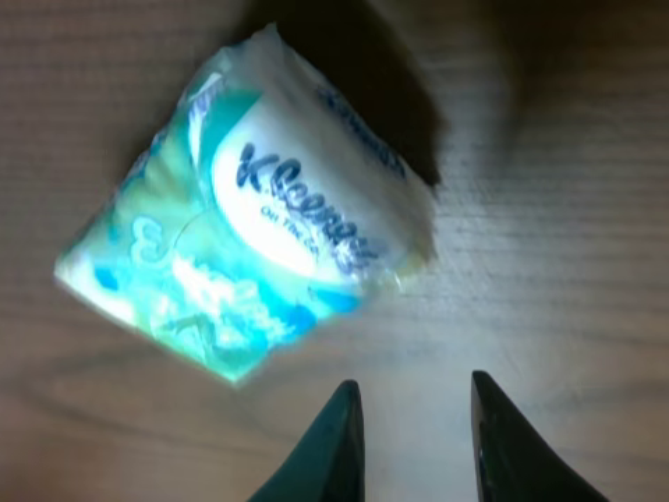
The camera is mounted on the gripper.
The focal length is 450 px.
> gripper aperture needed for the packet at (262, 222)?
~0.045 meters
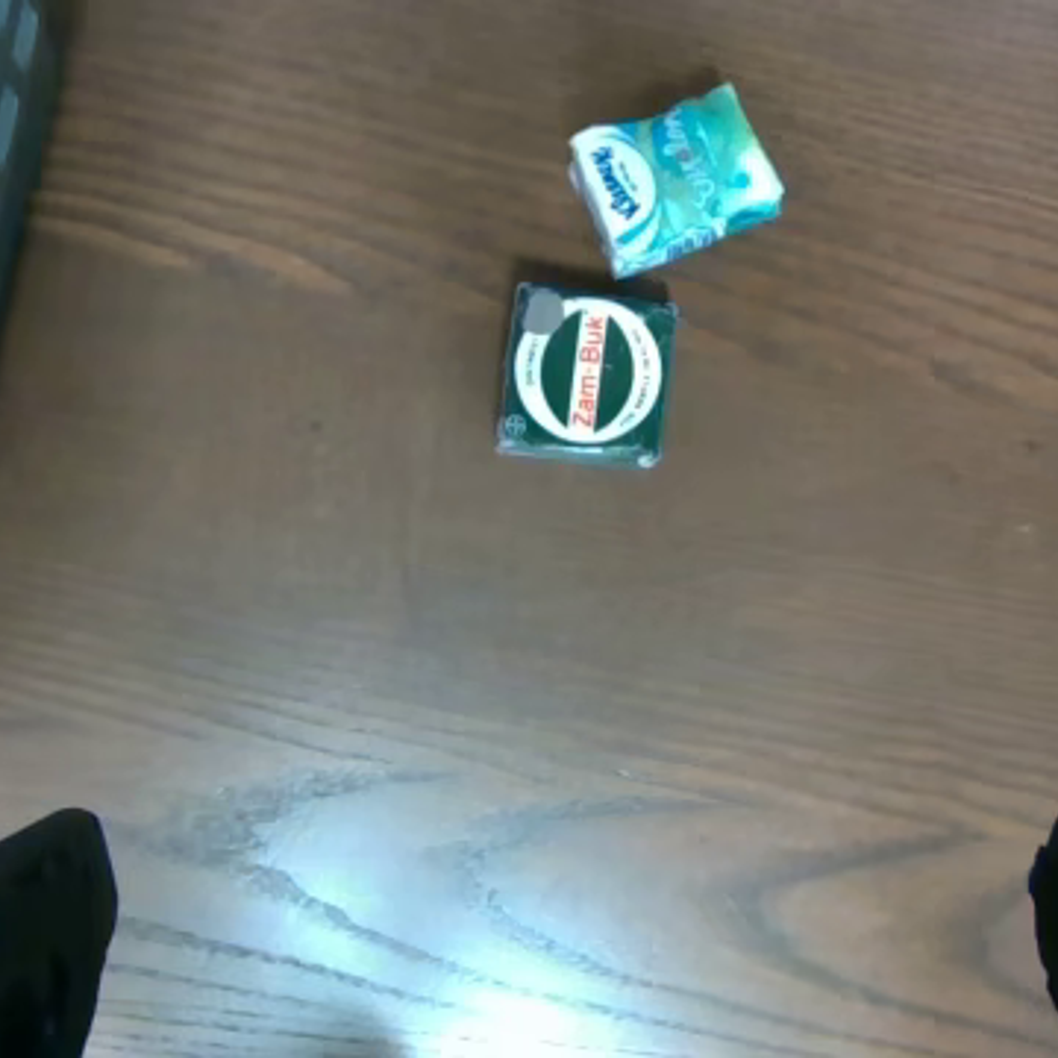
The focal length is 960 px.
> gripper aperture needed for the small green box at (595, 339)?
~0.060 meters
